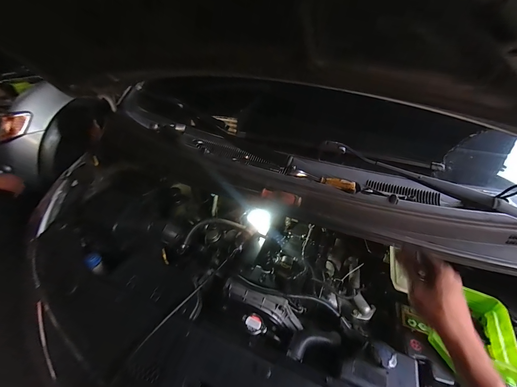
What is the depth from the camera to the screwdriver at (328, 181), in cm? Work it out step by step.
Edges: (289, 172), (360, 189)
True size across the line of sight ~ 19.4 cm
Apparent size = sqrt((360 - 289)**2 + (189 - 172)**2) = 73 px
Focal length ~ 250 px
Distance from the camera = focal length * true size / apparent size = 250 * 19.4 / 73 = 66.4 cm
